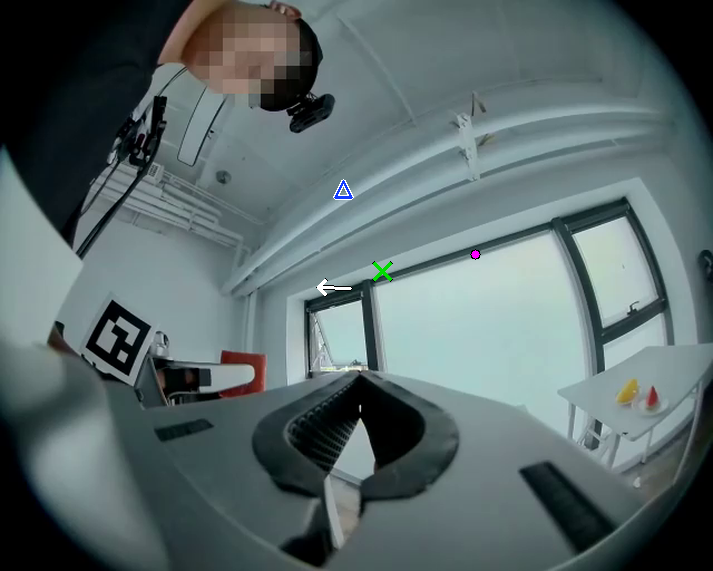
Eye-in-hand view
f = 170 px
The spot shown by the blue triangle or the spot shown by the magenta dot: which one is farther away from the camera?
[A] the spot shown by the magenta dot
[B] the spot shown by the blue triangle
A
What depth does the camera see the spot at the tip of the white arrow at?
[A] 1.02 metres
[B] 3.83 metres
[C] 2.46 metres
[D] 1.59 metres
D
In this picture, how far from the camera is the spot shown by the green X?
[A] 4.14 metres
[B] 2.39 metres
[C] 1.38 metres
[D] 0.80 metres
C
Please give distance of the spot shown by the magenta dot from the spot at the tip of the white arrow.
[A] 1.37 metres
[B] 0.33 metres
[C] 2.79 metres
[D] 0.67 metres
A
